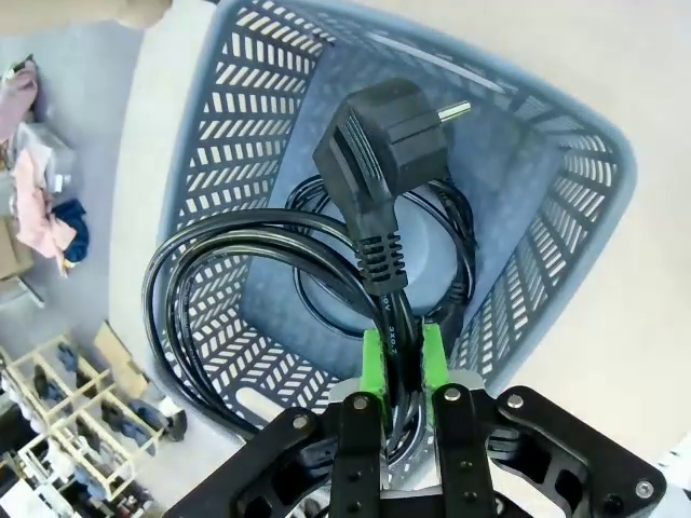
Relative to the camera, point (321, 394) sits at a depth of 35cm.
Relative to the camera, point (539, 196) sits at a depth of 26cm.
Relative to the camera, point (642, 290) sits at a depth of 25cm.
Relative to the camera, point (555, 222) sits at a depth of 21cm.
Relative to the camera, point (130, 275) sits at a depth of 190cm.
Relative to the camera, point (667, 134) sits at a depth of 21cm.
